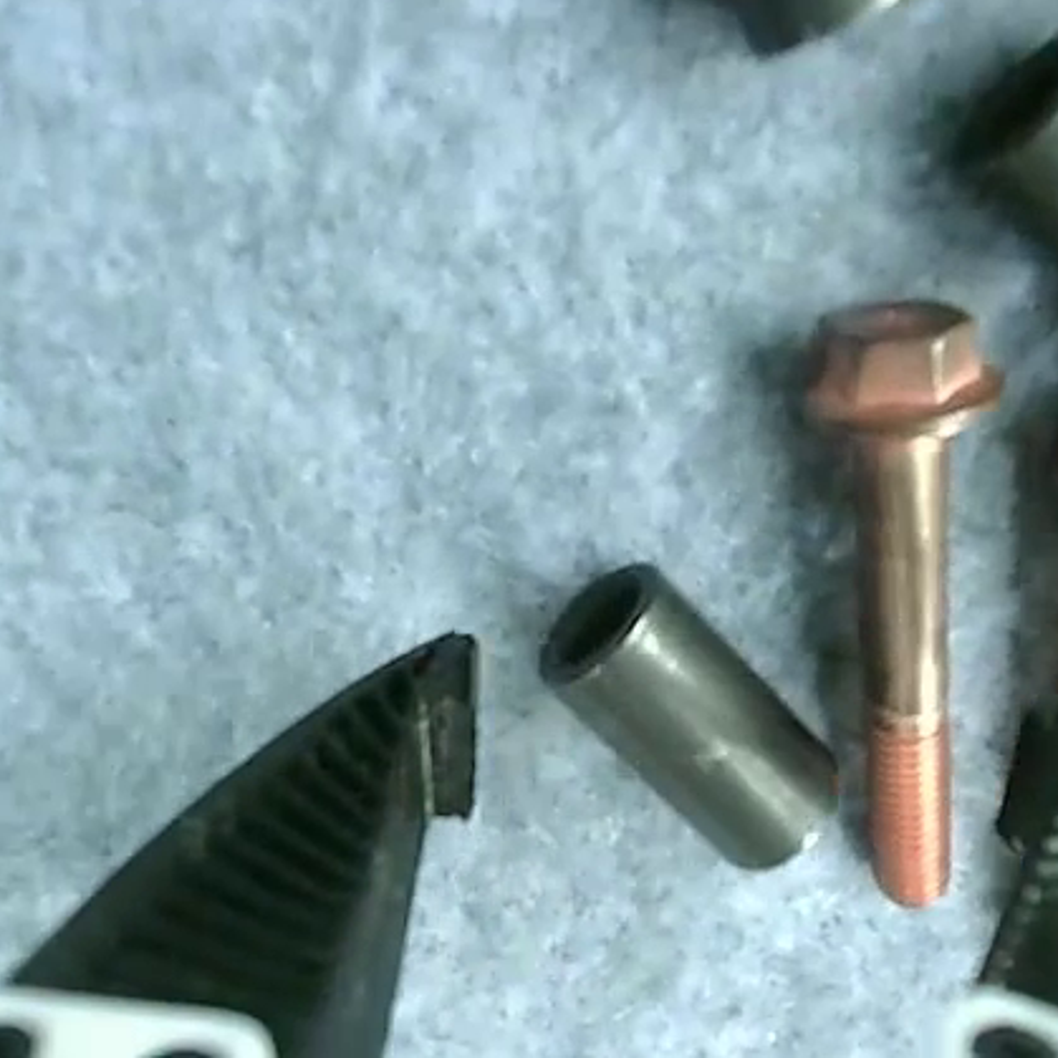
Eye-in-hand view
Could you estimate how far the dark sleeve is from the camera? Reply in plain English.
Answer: 12.1 cm, roughly.
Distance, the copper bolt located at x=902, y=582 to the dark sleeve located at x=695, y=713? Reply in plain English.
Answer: Around 2.7 cm.
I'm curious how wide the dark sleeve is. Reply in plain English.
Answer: It measures about 1.6 cm.
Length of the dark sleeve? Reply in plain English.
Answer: Best guess, 3.7 cm.
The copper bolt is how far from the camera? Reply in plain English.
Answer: Around 12.4 cm.
